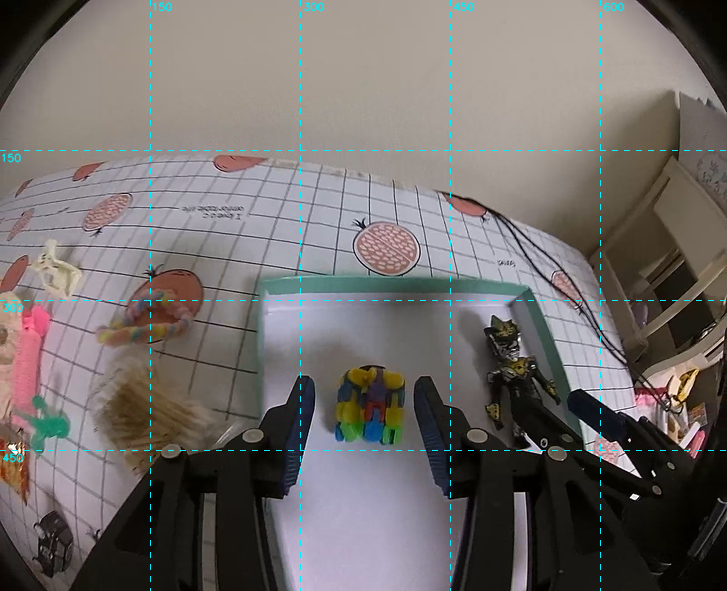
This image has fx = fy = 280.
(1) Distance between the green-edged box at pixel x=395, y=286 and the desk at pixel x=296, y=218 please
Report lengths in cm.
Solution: 12.0cm
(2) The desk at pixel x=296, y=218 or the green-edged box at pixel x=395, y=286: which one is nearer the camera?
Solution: The green-edged box
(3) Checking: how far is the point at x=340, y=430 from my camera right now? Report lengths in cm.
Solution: 14.6cm
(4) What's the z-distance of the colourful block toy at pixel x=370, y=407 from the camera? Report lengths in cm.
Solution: 13.3cm
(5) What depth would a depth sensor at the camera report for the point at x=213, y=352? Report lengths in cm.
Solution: 16.7cm
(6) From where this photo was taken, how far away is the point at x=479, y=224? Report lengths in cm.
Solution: 31.4cm
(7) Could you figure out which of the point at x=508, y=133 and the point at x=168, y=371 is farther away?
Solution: The point at x=508, y=133
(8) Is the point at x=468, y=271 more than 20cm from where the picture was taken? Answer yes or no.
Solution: Yes
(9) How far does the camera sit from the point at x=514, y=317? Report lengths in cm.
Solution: 24.3cm
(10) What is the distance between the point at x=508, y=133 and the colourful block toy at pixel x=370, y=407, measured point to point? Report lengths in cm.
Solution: 38.1cm
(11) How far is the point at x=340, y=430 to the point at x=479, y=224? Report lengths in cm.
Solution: 29.0cm
